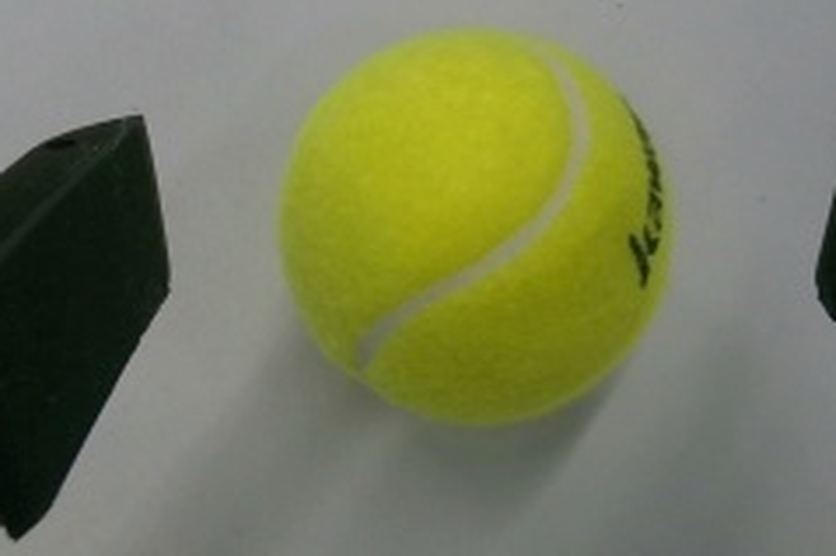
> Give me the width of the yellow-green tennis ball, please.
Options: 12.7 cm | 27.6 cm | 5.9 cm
5.9 cm
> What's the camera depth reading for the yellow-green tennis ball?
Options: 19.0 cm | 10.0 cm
10.0 cm
